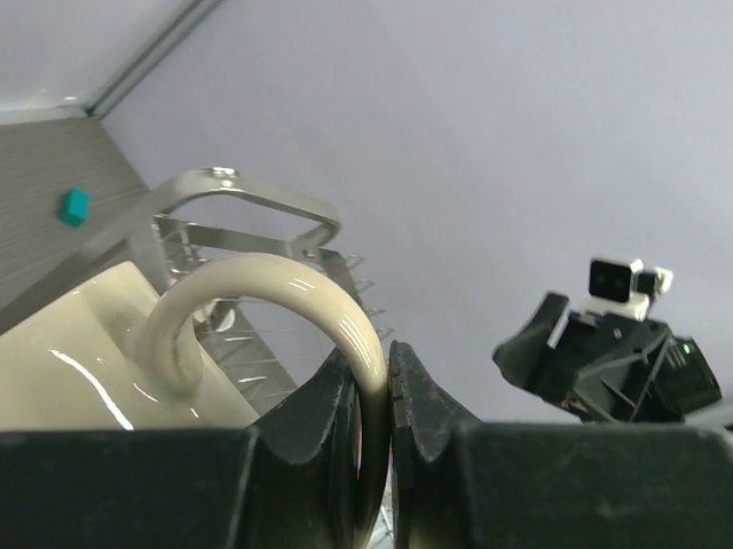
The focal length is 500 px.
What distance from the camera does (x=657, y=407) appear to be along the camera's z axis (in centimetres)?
46.4

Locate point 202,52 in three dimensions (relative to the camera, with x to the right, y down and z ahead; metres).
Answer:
(-0.272, -0.369, 0.825)

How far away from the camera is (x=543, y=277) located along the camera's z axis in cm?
80.9

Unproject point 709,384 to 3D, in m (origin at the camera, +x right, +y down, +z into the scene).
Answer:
(0.323, 0.104, 0.452)

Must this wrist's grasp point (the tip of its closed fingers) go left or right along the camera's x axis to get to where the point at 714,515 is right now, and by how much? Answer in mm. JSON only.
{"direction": "right", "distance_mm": 20}

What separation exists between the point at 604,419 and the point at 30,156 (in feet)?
2.692

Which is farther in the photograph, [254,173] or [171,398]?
[254,173]

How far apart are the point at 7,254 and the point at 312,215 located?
44.4 centimetres

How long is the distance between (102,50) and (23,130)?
0.170m

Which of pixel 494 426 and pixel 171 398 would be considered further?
pixel 171 398

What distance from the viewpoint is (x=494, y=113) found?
749 millimetres

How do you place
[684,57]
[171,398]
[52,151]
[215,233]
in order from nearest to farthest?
[171,398] → [215,233] → [684,57] → [52,151]

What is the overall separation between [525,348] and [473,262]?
0.400 meters

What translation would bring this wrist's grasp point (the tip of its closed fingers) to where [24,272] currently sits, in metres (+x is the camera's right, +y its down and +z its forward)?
(-0.441, -0.021, 0.493)

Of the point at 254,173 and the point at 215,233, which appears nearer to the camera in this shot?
the point at 215,233

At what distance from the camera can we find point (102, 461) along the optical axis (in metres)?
0.033

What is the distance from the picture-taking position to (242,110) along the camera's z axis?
84.5cm

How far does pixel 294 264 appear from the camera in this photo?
107mm

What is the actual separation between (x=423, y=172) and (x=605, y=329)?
0.443 meters

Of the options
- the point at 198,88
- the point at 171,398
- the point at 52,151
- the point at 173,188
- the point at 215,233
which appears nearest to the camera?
the point at 171,398

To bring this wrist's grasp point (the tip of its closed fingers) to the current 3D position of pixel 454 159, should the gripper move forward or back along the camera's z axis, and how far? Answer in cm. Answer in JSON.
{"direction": "forward", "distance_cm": 63.8}

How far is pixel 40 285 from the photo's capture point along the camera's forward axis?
1.359ft

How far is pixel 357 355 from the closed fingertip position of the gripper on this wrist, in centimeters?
4.5

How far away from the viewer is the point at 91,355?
0.105 meters

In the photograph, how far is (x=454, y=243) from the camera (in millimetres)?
833

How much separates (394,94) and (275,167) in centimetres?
24.2

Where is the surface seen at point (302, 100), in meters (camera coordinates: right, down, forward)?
(-0.104, -0.287, 0.815)
